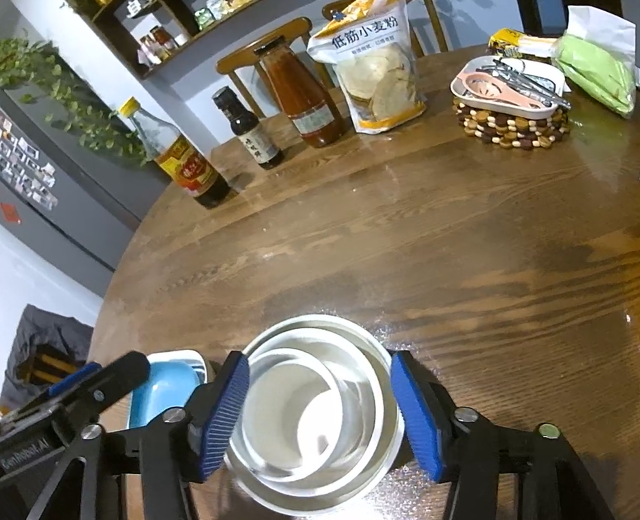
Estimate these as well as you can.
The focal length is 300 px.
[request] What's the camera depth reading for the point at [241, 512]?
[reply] 0.196 m
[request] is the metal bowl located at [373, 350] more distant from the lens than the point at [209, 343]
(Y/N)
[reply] N
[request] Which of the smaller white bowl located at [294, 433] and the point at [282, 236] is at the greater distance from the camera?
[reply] the point at [282, 236]
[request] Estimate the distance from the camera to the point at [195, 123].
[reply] 1.369 m
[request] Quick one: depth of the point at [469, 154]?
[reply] 0.308 m
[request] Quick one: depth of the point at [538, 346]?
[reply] 0.174 m
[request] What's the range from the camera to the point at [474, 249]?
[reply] 0.244 m
